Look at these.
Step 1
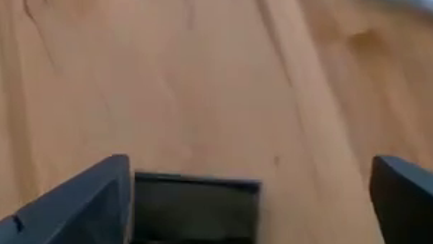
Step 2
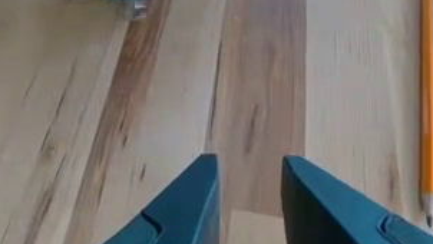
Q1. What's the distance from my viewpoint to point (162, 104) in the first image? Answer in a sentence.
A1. Seen from the camera, point (162, 104) in the first image lies at a depth of 5.3 inches.

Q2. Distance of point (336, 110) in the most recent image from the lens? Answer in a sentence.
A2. Point (336, 110) in the most recent image appears at a camera distance of 8.6 inches.

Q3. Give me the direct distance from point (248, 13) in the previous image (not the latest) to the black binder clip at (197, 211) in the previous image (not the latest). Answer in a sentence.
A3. The direct distance between point (248, 13) in the previous image (not the latest) and the black binder clip at (197, 211) in the previous image (not the latest) works out to 2.4 inches.

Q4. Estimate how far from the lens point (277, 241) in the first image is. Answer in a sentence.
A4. The range from the camera to point (277, 241) in the first image is 4.9 inches.

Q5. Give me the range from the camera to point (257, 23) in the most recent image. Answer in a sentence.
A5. Seen from the camera, point (257, 23) in the most recent image lies at a depth of 9.3 inches.

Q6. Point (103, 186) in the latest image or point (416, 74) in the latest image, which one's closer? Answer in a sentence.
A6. Of point (416, 74) in the latest image and point (103, 186) in the latest image, the lower depth value goes to point (103, 186) in the latest image.

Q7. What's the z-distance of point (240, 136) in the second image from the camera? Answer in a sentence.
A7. Along the camera's viewing axis, point (240, 136) in the second image is 7.9 inches out.

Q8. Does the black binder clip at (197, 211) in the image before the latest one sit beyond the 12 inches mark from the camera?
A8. no

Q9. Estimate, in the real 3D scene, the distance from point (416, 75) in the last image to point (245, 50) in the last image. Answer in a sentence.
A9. In the real scene, point (416, 75) in the last image and point (245, 50) in the last image are separated by 3.6 inches, point to point.

